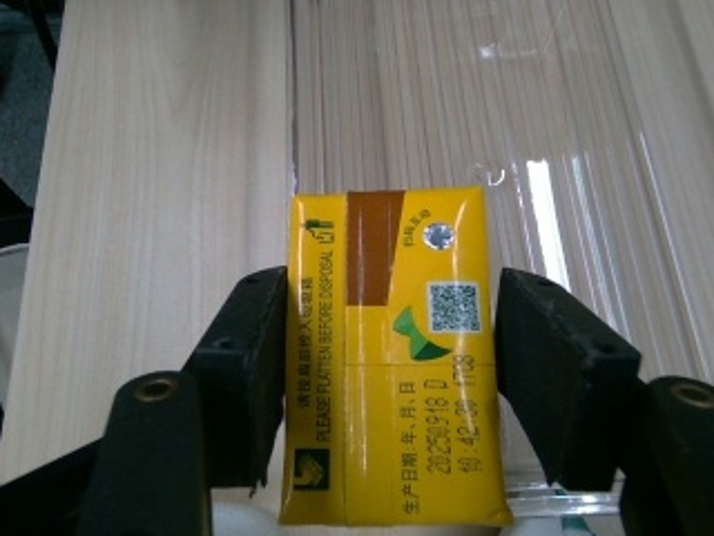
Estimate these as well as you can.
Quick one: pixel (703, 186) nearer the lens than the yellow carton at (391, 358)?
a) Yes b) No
b) No
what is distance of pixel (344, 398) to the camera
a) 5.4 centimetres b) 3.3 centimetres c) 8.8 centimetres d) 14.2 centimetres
c) 8.8 centimetres
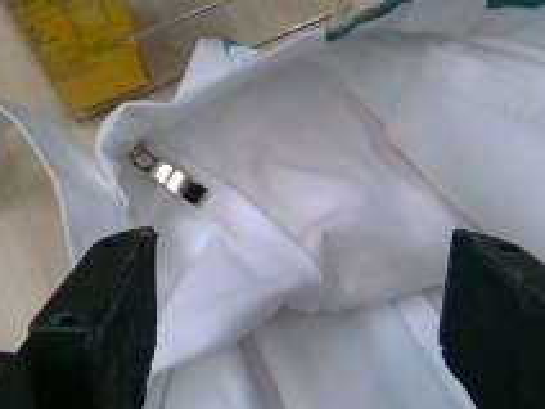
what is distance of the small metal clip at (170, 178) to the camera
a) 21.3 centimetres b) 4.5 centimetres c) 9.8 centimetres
a) 21.3 centimetres
